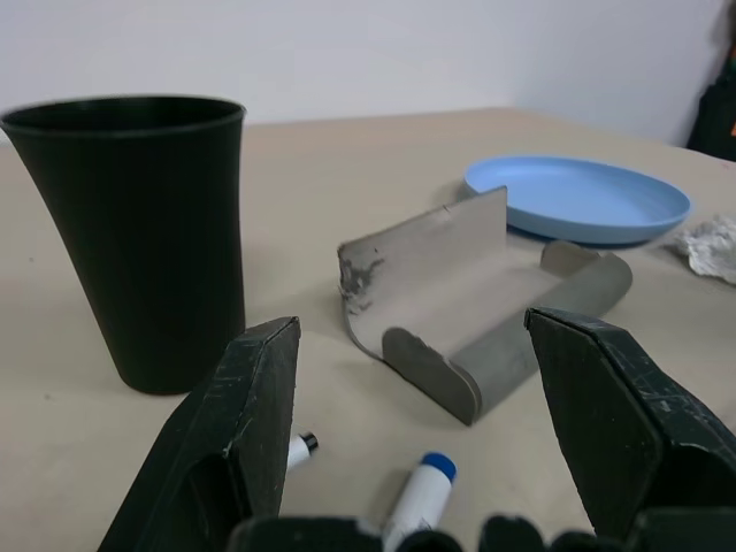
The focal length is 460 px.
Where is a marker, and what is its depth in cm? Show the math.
Pixel: (420, 506)
Edge pixels: (401, 496), (440, 516)
Span in pixels = √((440 − 401)² + (516 − 496)²) = 44 px
Real span ≈ 1.4 cm
Depth = focal length × real span / span in pixels = 460 × 1.4 / 44 = 14.6 cm
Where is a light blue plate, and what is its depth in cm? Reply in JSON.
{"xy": [642, 206], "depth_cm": 40.6}
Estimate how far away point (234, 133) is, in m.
0.168
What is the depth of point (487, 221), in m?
0.298
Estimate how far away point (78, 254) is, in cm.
16.1
